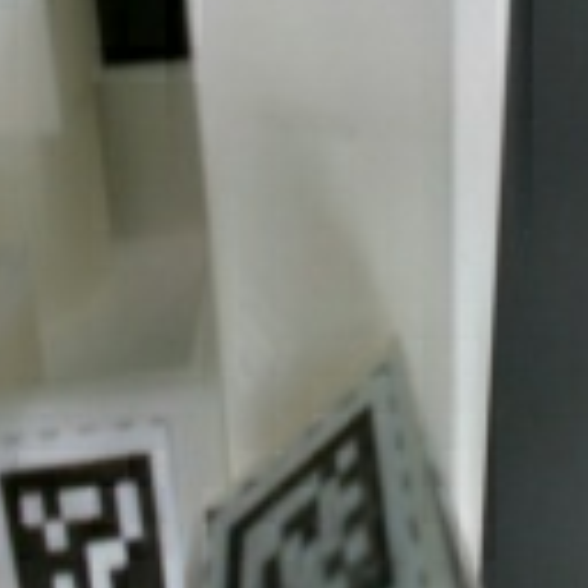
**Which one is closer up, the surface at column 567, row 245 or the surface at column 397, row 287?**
surface at column 397, row 287

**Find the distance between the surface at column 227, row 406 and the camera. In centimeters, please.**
9.7

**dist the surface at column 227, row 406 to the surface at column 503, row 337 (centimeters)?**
13.0

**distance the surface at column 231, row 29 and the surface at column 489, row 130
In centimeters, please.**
9.0

